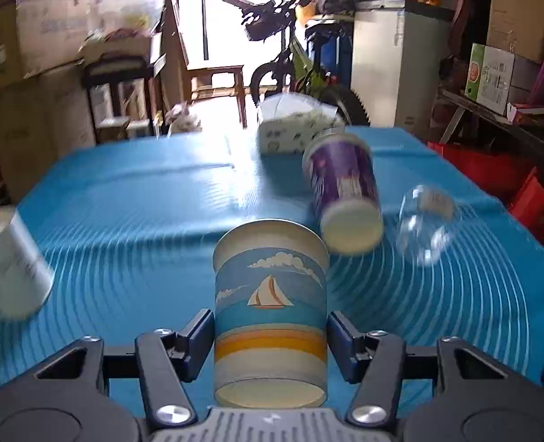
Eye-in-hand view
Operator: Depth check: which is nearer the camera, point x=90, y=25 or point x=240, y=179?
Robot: point x=240, y=179
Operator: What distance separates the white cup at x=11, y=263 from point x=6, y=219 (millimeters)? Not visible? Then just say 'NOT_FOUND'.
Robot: 37
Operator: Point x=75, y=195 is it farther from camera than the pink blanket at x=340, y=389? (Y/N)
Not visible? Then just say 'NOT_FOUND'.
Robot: NOT_FOUND
